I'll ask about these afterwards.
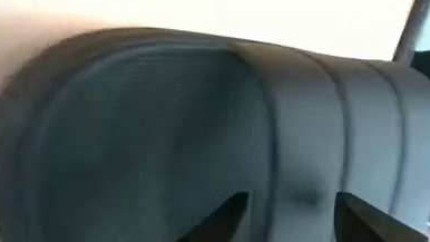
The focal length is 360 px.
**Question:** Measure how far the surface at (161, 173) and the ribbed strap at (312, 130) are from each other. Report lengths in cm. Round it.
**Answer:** 5

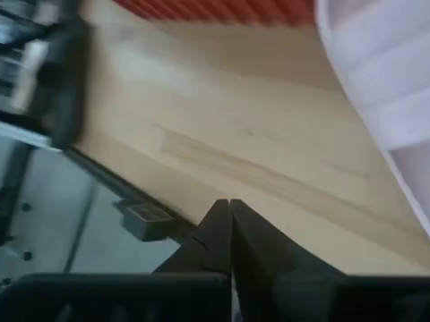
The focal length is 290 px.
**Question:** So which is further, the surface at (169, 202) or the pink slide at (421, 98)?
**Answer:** surface at (169, 202)

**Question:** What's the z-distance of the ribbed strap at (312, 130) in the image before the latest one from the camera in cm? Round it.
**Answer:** 11

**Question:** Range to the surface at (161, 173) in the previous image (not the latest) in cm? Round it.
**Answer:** 12

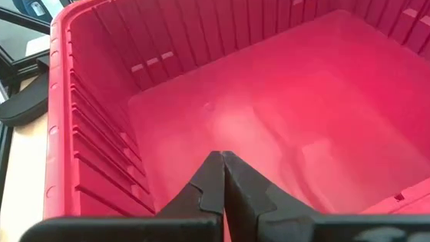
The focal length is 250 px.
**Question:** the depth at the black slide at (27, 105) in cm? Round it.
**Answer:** 50

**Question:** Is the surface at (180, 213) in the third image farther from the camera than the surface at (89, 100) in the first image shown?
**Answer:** No.

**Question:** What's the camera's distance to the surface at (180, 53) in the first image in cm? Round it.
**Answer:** 11

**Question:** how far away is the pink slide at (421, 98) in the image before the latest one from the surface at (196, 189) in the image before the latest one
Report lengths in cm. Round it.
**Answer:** 27

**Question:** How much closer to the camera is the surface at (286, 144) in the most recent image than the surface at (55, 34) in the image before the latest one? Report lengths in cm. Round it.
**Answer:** 14

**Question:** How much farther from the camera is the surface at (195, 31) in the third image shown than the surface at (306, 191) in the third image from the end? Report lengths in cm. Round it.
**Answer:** 37

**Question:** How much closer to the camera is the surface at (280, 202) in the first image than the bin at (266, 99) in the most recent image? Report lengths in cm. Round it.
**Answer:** 36

